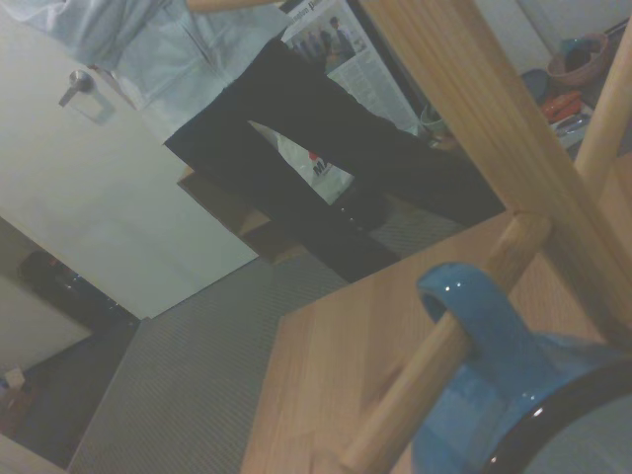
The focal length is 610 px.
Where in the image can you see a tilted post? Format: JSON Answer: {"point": [474, 110]}
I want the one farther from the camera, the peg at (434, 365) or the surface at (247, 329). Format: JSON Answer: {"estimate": "surface at (247, 329)"}
